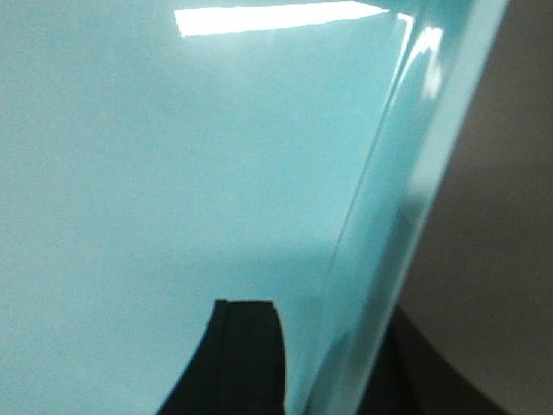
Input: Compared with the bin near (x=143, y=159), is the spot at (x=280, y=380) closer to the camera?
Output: Yes
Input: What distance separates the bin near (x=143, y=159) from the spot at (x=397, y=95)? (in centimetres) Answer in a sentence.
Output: The distance separating the bin near (x=143, y=159) and the spot at (x=397, y=95) is roughly 8.3 cm.
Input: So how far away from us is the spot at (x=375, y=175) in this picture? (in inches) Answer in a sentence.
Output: The z-distance from the camera to the spot at (x=375, y=175) is 6.5 in.
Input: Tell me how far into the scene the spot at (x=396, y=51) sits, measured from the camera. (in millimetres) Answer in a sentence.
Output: In camera coordinates, the spot at (x=396, y=51) has a depth of 168 mm.
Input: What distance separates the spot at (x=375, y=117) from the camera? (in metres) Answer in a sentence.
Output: Relative to the camera, the spot at (x=375, y=117) sits at a depth of 0.172 m.
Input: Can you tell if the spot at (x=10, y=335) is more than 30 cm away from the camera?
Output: No
